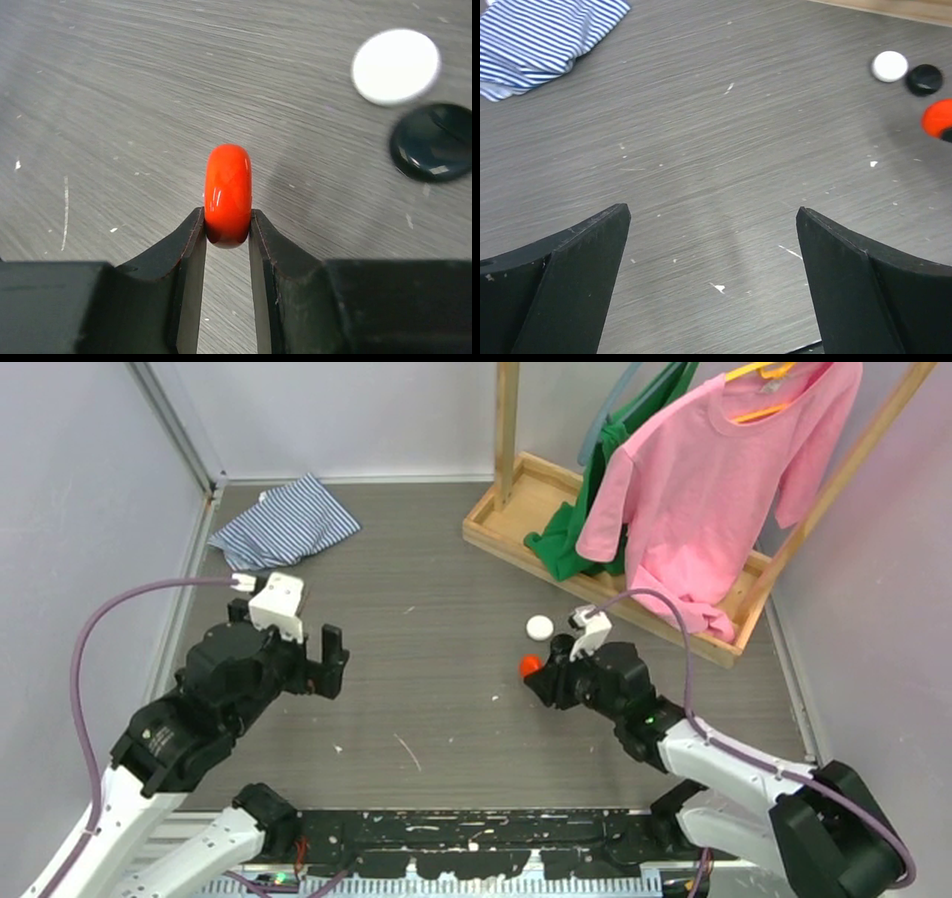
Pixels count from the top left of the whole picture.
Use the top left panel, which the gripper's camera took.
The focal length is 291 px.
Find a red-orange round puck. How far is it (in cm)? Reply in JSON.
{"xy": [228, 193], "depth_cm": 11.9}
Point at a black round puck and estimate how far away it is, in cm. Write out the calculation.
Location: (433, 141)
Endpoints: (430, 104), (430, 181)
Size in pixels = 181 - 104 = 77 px
Actual size ~ 4.6 cm
Depth = focal length * actual size / size in pixels = 291 * 4.6 / 77 = 17.4 cm
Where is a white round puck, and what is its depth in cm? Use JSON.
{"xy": [396, 66], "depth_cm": 18.1}
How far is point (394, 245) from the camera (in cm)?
17.8
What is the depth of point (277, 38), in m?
0.241
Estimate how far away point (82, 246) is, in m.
0.287
